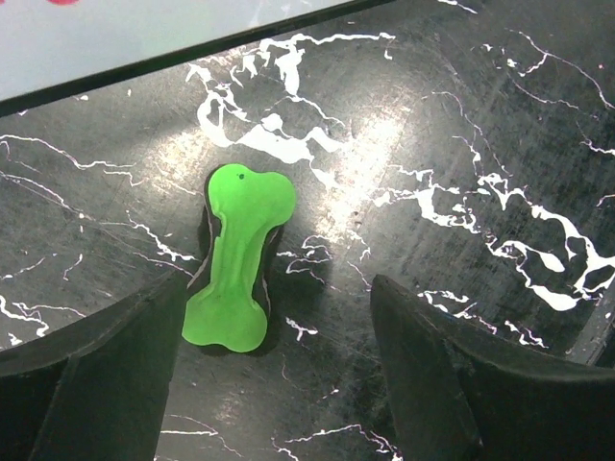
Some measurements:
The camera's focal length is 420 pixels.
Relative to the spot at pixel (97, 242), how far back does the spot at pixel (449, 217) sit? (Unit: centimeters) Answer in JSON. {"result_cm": 3}
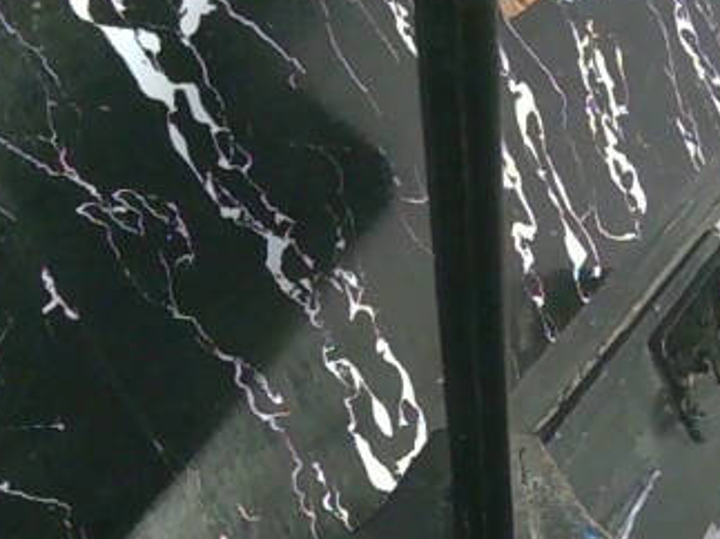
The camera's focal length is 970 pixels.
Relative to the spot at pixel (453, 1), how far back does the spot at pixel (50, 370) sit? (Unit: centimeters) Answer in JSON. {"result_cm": 21}
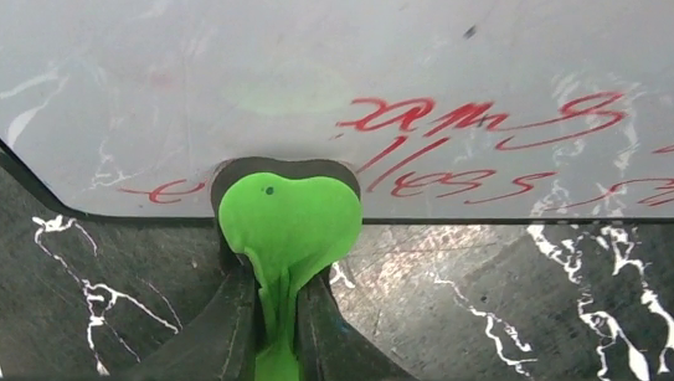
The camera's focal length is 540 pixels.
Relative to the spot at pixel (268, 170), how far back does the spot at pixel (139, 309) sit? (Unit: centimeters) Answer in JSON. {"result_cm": 6}
